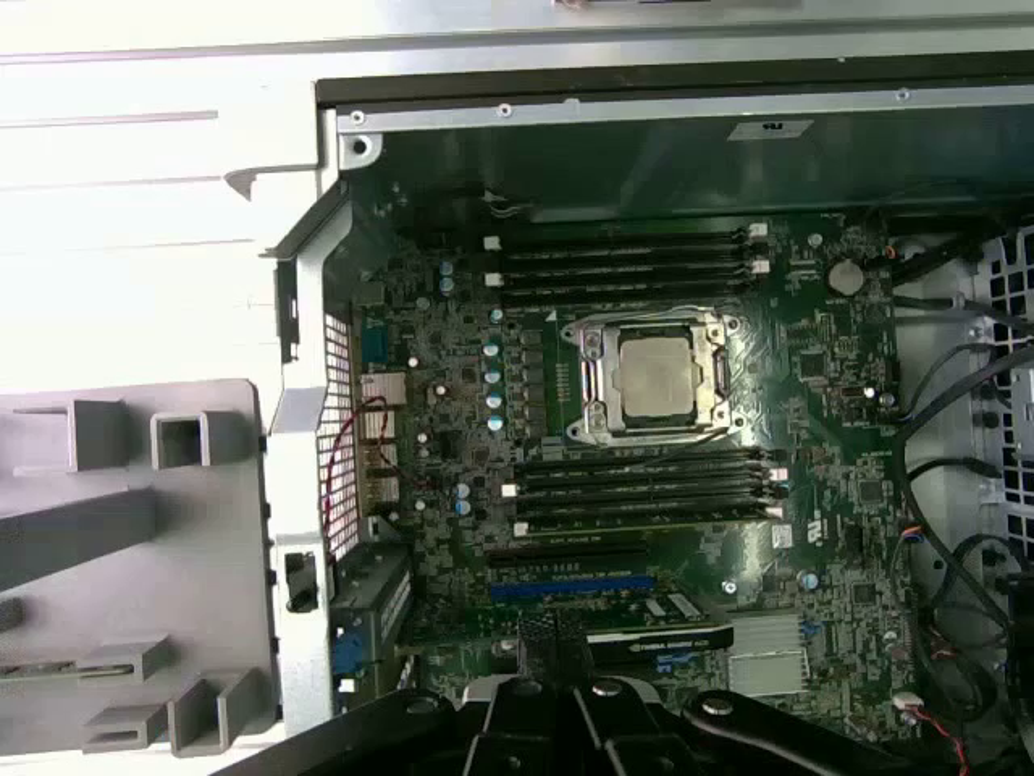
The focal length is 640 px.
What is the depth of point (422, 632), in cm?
33.2
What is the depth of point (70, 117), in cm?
22.0
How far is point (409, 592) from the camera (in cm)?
34.2
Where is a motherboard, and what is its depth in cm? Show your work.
Position in the image: (626, 424)
Edges: (363, 496), (886, 471)
Span in pixels = sqrt((886 - 363)^2 + (496 - 471)^2) = 524 px
True span: about 29.1 cm
Distance = focal length * true span / span in pixels = 640 * 29.1 / 524 = 35.5 cm
